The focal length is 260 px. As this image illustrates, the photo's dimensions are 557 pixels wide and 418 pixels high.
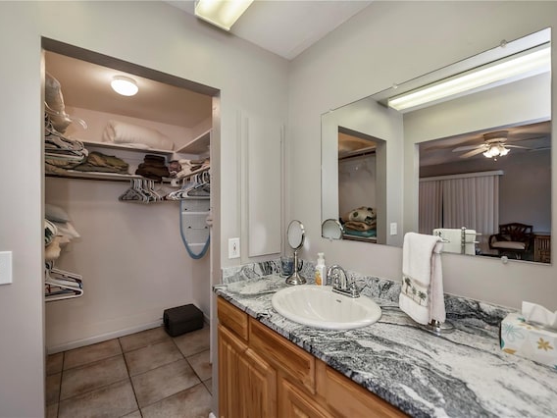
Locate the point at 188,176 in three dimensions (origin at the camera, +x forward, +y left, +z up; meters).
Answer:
(2.53, 0.87, 0.32)

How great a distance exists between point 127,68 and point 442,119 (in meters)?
1.56

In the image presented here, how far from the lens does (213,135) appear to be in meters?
1.65

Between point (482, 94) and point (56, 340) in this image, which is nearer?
point (482, 94)

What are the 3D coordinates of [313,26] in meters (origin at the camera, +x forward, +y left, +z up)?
(1.54, -0.21, 1.10)

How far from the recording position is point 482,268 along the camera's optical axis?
3.19 feet

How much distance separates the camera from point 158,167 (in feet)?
9.03

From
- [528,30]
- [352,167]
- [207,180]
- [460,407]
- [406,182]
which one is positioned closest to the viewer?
[460,407]

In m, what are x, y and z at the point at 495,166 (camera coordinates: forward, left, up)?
(0.97, -0.85, 0.17)

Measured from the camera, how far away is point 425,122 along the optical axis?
1.18 metres

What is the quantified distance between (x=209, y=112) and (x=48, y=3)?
164 cm

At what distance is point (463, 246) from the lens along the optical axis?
40.7 inches

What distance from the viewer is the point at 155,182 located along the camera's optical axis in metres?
2.76

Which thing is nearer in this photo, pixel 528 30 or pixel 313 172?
pixel 528 30

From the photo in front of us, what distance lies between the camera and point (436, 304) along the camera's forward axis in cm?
94

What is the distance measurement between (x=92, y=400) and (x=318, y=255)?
188cm

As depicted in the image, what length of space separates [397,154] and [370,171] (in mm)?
174

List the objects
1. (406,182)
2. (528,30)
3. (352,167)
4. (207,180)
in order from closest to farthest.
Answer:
1. (528,30)
2. (406,182)
3. (352,167)
4. (207,180)

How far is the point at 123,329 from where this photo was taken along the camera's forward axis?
9.07 feet

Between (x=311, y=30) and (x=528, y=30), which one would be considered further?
(x=311, y=30)

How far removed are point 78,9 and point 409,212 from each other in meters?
1.78

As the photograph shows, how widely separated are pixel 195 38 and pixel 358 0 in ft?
3.01

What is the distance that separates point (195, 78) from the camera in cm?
149
